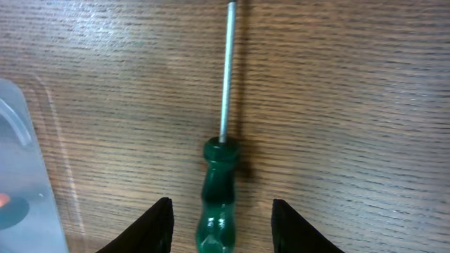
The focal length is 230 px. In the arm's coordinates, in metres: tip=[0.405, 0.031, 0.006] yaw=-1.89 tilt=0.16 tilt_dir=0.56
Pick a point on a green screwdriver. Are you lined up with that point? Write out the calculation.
Green screwdriver: pixel (216, 228)
Spot straight below the gripper: (223, 204)
Gap right in the picture: about -0.004 m
Gap up in the picture: about -0.012 m
Picture right, in the arm's axes = (cos(yaw), sin(yaw)) = (cos(-1.89), sin(-1.89)) = (-0.314, -0.949)
Picture up, in the arm's axes = (-sin(yaw), cos(yaw)) = (0.949, -0.314)
Move = gap right * picture right + gap up * picture up = -0.004 * (-0.314, -0.949) + (-0.012) * (0.949, -0.314) = (-0.010, 0.008) m
New position = tip + move = (0.405, 0.031) + (-0.010, 0.008) = (0.395, 0.039) m
Distance to move = sqrt((-0.010)^2 + 0.008^2) = 0.013 m
Lined up (within 0.02 m)? 0.013 < 0.02, so yes
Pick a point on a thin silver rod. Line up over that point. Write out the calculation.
Thin silver rod: pixel (230, 11)
Spot straight below the gripper: (223, 204)
Gap right in the picture: about 0.000 m
Gap up in the picture: about 0.076 m
Picture right, in the arm's axes = (cos(yaw), sin(yaw)) = (cos(-1.89), sin(-1.89)) = (-0.314, -0.949)
Picture up, in the arm's axes = (-sin(yaw), cos(yaw)) = (0.949, -0.314)
Move = gap right * picture right + gap up * picture up = 0.000 * (-0.314, -0.949) + 0.076 * (0.949, -0.314) = (0.072, -0.024) m
New position = tip + move = (0.405, 0.031) + (0.072, -0.024) = (0.477, 0.007) m
Distance to move = sqrt(0.072^2 + (-0.024)^2) = 0.076 m
Lined up before moving (within 0.02 m)? 0.076 >= 0.02, so no
